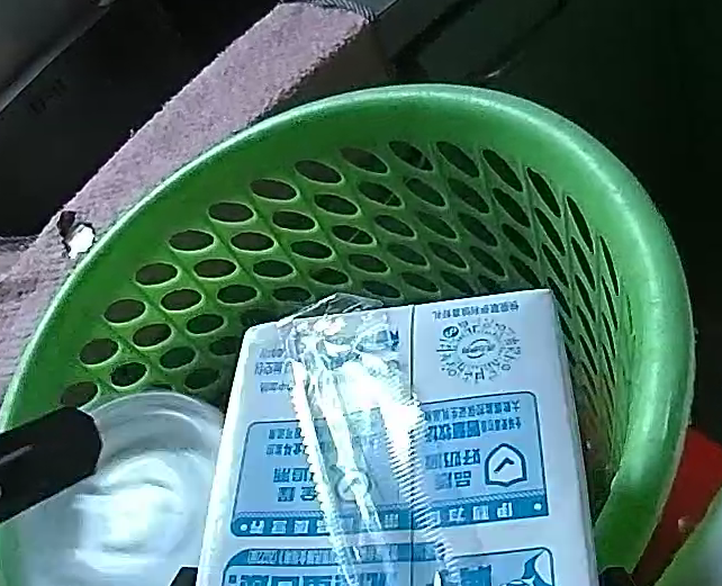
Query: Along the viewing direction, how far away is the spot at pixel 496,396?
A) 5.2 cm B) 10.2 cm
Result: B
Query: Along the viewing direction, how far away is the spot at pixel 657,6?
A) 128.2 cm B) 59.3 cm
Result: B
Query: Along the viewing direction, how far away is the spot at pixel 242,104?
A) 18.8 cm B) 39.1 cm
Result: B
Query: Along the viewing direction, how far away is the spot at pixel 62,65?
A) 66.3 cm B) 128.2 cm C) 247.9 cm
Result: A
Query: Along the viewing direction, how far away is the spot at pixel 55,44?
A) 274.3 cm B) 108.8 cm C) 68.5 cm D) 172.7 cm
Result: C
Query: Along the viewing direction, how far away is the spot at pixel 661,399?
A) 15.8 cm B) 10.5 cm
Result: A
